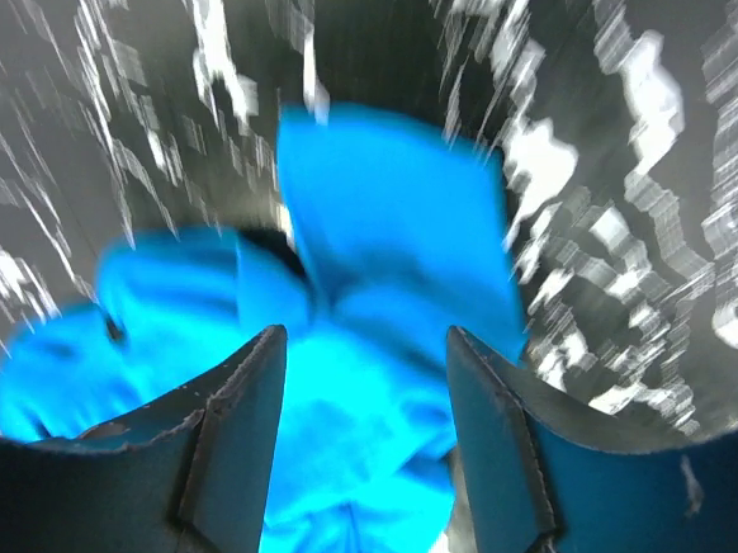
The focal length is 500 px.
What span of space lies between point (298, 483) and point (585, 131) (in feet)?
0.690

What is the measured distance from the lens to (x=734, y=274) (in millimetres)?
234

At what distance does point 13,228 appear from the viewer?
28.9 centimetres

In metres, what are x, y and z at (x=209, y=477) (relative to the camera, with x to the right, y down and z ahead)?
(-0.026, 0.032, 0.080)

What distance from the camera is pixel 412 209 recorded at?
235mm

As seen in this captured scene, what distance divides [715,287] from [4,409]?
0.390 metres

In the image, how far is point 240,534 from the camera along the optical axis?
0.322ft

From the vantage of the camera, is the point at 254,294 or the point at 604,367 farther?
the point at 604,367

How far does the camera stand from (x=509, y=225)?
0.795 feet

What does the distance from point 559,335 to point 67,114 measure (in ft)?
0.929

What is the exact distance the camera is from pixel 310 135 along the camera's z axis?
0.223m

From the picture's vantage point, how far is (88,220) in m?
0.279

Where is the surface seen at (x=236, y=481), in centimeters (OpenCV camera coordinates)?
(-2.6, 3.9, 9.6)

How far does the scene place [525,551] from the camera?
0.077 meters

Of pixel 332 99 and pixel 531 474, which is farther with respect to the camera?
pixel 332 99

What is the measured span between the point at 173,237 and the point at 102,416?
0.347ft

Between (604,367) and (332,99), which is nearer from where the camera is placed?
(332,99)

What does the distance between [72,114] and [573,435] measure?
0.932 ft

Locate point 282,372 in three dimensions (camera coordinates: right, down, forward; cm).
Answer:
(-2.5, 2.7, 14.3)

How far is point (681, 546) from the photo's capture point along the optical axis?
44 mm

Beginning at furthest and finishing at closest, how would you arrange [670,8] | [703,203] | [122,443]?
1. [703,203]
2. [670,8]
3. [122,443]

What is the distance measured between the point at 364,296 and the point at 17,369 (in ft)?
0.661

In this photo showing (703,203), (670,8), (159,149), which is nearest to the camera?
(670,8)
